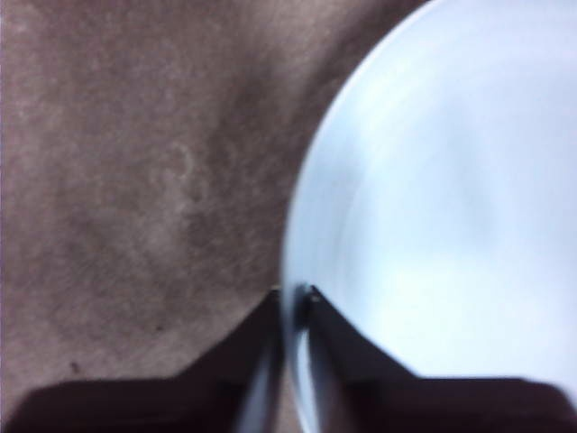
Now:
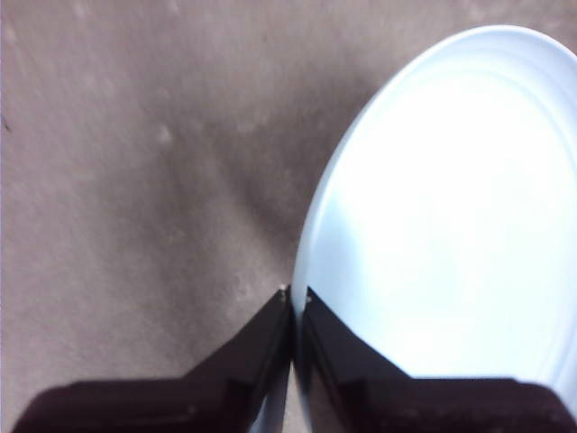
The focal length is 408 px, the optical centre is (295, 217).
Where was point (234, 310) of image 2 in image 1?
[180, 235]
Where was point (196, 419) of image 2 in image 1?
on the gripper
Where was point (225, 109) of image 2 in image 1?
out of view
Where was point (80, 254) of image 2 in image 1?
out of view
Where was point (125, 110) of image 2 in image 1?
out of view
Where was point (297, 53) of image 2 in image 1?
out of view
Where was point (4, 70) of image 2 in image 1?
out of view
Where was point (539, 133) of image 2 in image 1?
out of view
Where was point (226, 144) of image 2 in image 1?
out of view
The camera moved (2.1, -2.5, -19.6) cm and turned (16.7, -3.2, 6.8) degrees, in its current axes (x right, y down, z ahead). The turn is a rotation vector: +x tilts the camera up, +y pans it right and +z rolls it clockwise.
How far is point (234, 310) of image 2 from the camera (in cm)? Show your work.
In image 1: (180, 235)
Lens distortion: small
Corrected for the turn = (180, 235) rotated by (-16.7, 3.2, -6.8) degrees = (208, 371)
Disparity in y = 371 − 310 = 61 px
Pixels from centre = 371 − 217 = 154 px
Depth = (focal length × move down − pixels from centre × move ahead) ÷ disparity = (408 × (-2.5) − 154 × (-19.6)) ÷ 61 = (-1020 − (-3018.4)) ÷ 61 = 1998.4 ÷ 61 = 32.8 cm
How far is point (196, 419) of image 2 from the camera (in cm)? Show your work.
In image 1: it moves with the camera, so can't triangulate
Depth by eye ≈ 5.2 cm
